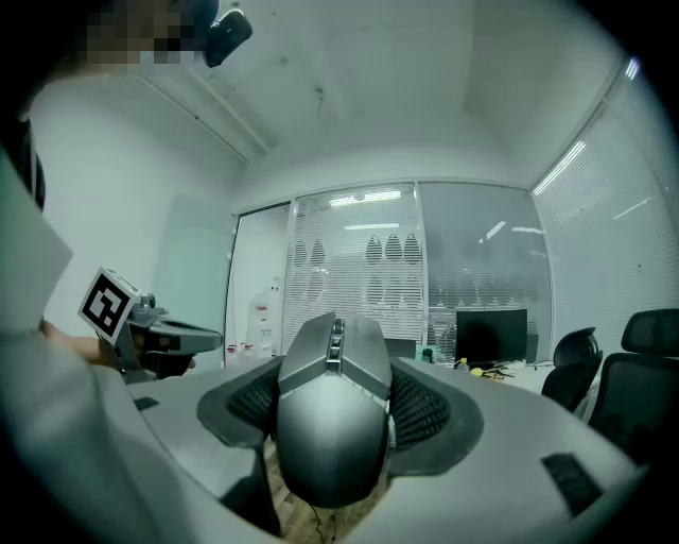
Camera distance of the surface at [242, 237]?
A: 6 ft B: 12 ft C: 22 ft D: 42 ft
A

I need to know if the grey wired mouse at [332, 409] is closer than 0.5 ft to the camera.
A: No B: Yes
B

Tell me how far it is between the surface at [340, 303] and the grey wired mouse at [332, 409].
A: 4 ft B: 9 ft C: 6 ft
A

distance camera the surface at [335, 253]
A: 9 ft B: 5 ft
B

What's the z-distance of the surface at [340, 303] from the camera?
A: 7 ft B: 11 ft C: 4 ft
C

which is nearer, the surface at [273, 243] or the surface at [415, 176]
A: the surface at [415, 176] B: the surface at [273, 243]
A

